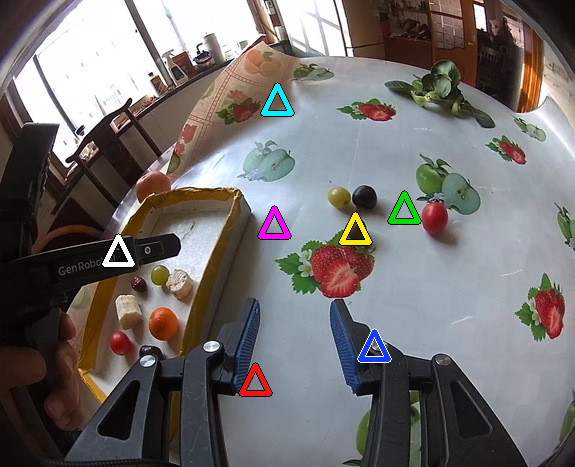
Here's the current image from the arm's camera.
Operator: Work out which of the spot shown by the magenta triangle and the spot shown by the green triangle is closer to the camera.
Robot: The nearer one is the spot shown by the green triangle.
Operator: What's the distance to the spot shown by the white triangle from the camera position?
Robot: Looks like 8.1 centimetres.
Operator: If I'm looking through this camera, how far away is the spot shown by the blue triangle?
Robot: It's roughly 7.6 centimetres from the lens.
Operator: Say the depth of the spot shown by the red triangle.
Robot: It's roughly 16.5 centimetres from the lens.
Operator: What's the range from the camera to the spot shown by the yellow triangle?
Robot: Somewhere near 20.6 centimetres.
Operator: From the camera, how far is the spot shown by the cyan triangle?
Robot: I'd estimate 36.9 centimetres.
